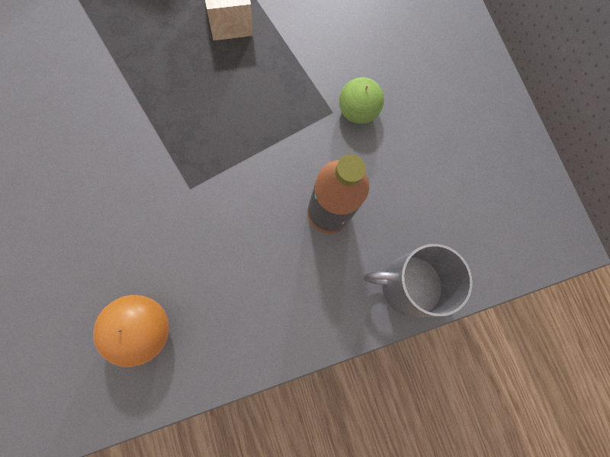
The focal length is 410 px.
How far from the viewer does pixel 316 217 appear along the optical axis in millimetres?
536

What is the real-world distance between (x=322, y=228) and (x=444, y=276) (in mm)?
178

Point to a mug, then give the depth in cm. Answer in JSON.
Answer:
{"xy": [425, 282], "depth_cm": 57.2}

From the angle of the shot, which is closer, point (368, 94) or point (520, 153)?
point (368, 94)

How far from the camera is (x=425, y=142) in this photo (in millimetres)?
626

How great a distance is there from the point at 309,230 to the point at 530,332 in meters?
0.948

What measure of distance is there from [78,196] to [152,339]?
0.240 metres

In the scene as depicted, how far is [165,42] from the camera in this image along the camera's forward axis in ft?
2.065

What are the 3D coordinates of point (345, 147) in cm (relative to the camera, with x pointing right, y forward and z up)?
(6.0, 61.4, 12.2)

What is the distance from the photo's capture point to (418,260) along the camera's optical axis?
57.9cm

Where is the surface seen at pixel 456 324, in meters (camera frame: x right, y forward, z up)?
(0.439, 1.186, -0.277)

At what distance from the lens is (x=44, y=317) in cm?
52.7

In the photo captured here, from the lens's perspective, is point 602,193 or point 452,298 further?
point 602,193

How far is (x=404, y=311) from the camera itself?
1.739ft

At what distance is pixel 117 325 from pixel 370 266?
32.8cm

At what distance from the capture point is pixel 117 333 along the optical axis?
0.456 m

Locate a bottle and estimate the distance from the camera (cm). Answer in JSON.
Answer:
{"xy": [338, 193], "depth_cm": 44.7}

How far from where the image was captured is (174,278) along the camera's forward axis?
551 mm

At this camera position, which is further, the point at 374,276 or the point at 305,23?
the point at 305,23
